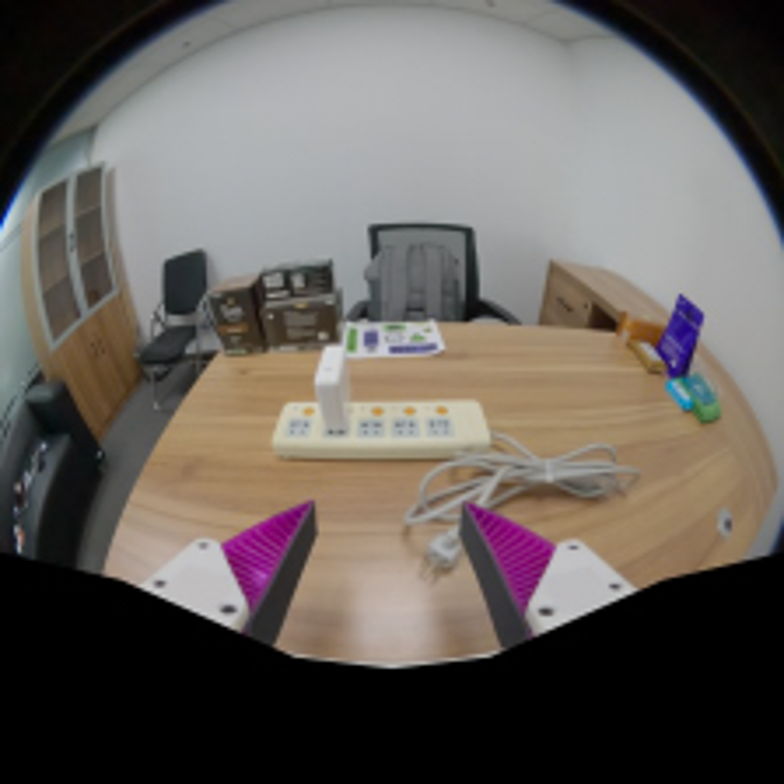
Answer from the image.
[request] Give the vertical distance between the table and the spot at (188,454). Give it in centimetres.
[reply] The spot at (188,454) is 0.0 cm above the table.
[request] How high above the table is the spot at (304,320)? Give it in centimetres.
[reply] Measured up from the table, the spot at (304,320) is at 6.6 cm.
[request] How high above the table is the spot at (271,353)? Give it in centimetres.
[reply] The spot at (271,353) is 0.0 cm above the table.
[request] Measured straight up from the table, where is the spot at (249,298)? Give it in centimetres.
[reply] Relative to the table, the height of the spot at (249,298) is 12.2 cm.
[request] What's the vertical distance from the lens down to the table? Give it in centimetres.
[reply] The lens's height over the table is 29.4 cm.
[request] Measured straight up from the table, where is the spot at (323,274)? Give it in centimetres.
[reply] The spot at (323,274) is 14.7 cm above the table.
